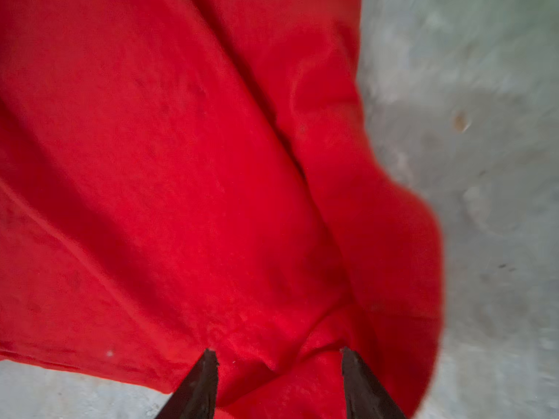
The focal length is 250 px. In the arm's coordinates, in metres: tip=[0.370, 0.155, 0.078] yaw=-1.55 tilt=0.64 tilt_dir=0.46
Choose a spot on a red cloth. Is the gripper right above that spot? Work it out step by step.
Red cloth: at (172, 209)
Spot straight below the gripper: (303, 324)
Gap right in the picture ≈ -0.088 m
Gap up in the picture ≈ 0.065 m
Picture right, in the arm's axes = (cos(yaw), sin(yaw)) = (cos(-1.55), sin(-1.55)) = (0.021, -1.000)
Picture up, in the arm's axes = (-sin(yaw), cos(yaw)) = (1.000, 0.021)
Move = gap right × picture right + gap up × picture up = -0.088 × (0.021, -1.000) + 0.065 × (1.000, 0.021) = (0.063, 0.089) m
Target = tip + move = (0.370, 0.155) + (0.063, 0.089) = (0.433, 0.244) m
Distance to move = √(0.063² + 0.089²) = 0.109 m
Lined up (within 0.02 m)? 0.109 ≥ 0.02, so no
